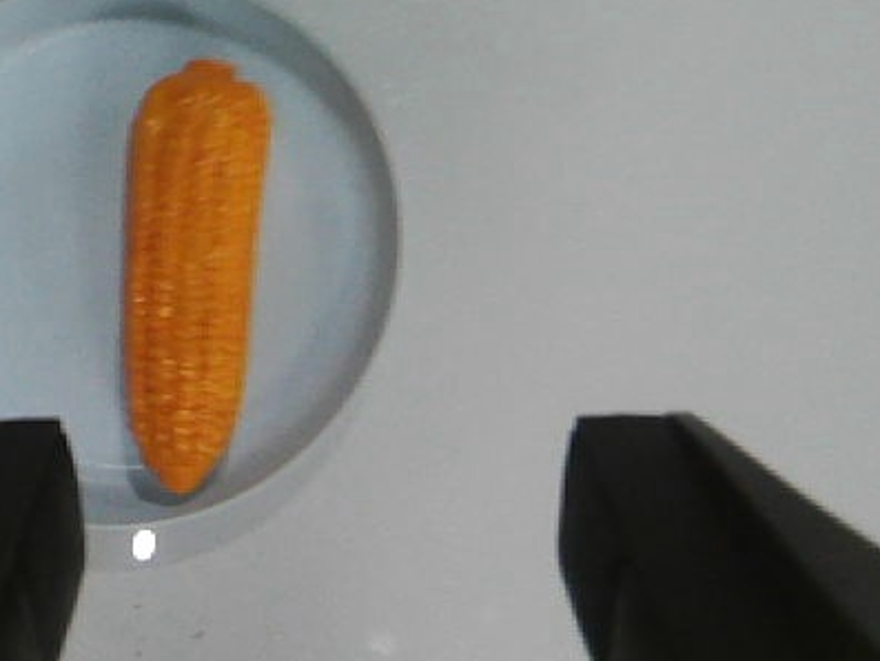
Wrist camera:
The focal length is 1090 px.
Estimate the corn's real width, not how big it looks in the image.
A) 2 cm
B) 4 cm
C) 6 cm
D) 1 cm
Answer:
B) 4 cm
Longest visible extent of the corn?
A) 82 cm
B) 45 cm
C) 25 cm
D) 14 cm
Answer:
D) 14 cm
